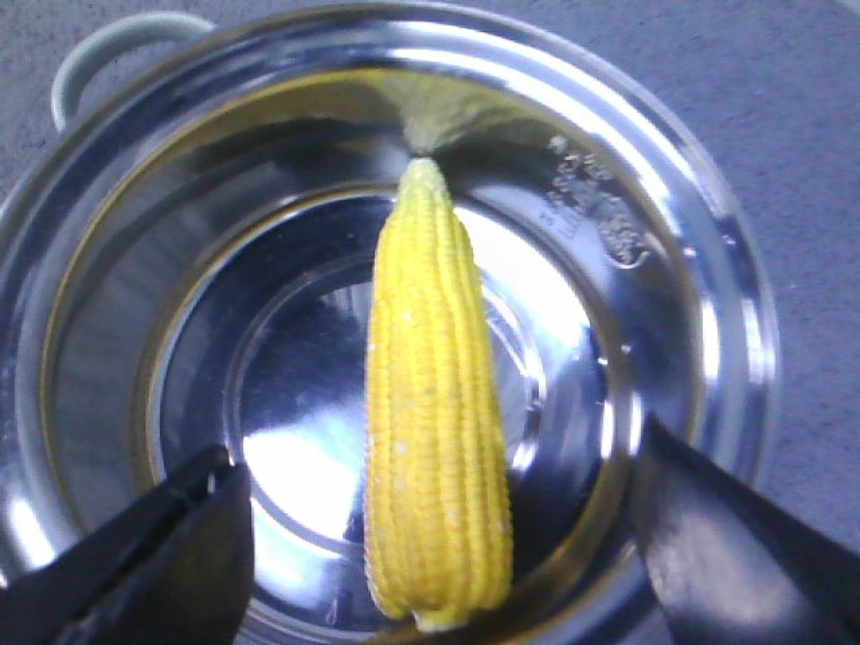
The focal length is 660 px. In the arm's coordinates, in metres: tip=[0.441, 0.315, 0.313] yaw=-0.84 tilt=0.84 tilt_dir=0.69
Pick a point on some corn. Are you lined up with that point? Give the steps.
Corn: pixel (437, 504)
Where the gripper would land, going straight down: (428, 559)
Error right in the image ≈ 0.003 m
Error up in the image ≈ 0.016 m
Image right, in the arm's axes = (cos(yaw), sin(yaw)) = (cos(-0.84), sin(-0.84)) = (0.667, -0.745)
Image up, in the arm's axes = (-sin(yaw), cos(yaw)) = (0.745, 0.667)
Move = error right · image right + error up · image up = 0.003 · (0.667, -0.745) + 0.016 · (0.745, 0.667) = (0.014, 0.008) m
Goal = tip + move = (0.441, 0.315) + (0.014, 0.008) = (0.455, 0.323) m
Length of the move = √(0.014² + 0.008²) = 0.016 m
Lined up (within 0.02 m)? 0.016 < 0.02, so yes
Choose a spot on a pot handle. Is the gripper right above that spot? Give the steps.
Pot handle: pixel (148, 27)
Where the gripper would land, going straight down: (428, 559)
Error right in the image ≈ -0.101 m
Error up in the image ≈ 0.181 m
Image right, in the arm's axes = (cos(yaw), sin(yaw)) = (cos(-0.84), sin(-0.84)) = (0.667, -0.745)
Image up, in the arm's axes = (-sin(yaw), cos(yaw)) = (0.745, 0.667)
Move = error right · image right + error up · image up = -0.101 · (0.667, -0.745) + 0.181 · (0.745, 0.667) = (0.067, 0.196) m
Goal = tip + move = (0.441, 0.315) + (0.067, 0.196) = (0.508, 0.511) m
Length of the move = √(0.067² + 0.196²) = 0.207 m
Lined up (within 0.02 m)? 0.207 ≥ 0.02, so no
